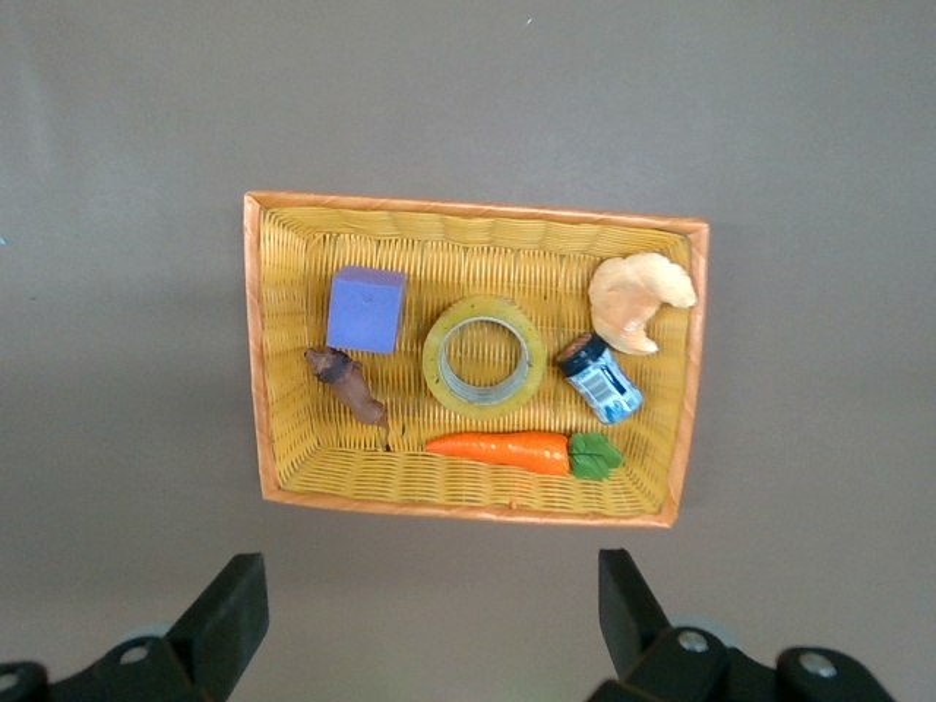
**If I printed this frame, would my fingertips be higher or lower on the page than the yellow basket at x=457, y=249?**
The fingertips are lower in the frame.

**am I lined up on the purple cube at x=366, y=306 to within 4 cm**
Nope.

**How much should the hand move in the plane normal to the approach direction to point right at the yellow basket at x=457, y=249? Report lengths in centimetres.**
You'd move 0.1 cm right and 11.4 cm up.

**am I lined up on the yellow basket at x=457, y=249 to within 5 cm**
Nope.

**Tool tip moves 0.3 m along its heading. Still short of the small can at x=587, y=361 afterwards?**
Yep.

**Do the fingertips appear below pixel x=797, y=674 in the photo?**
Nope.

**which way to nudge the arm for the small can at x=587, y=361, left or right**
It's right for the small can at x=587, y=361.

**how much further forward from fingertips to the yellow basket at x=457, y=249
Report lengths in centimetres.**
Roughly 38.4 cm ahead of the tips.

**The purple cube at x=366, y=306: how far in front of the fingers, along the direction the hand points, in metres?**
Still 0.338 m.

